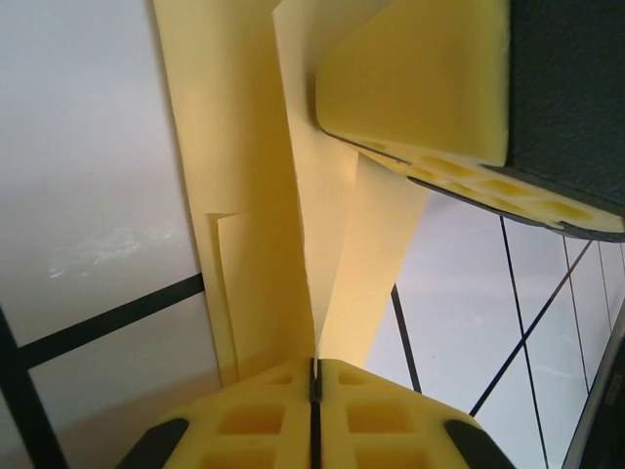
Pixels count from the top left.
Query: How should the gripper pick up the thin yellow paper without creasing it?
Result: Pinch it lightly near an edge and lift it slowly so it doesn't crumple or tear.
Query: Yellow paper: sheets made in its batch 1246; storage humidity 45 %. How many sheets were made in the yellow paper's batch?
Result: The yellow paper's batch had 1246 sheets.
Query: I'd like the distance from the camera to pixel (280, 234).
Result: It's about 9.5 centimetres away.
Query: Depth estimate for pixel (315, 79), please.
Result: 8.3 centimetres or so.
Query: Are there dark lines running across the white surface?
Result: Yes, dark lines cross the white surface.
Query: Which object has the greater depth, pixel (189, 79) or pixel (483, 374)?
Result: pixel (483, 374)
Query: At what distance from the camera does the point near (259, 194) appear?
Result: 9.2 centimetres.
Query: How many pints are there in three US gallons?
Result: There are 24 US pints in three US gallons.
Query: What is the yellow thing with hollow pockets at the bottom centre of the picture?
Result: It looks like a pair of yellow gripper fingers with their tips close together.
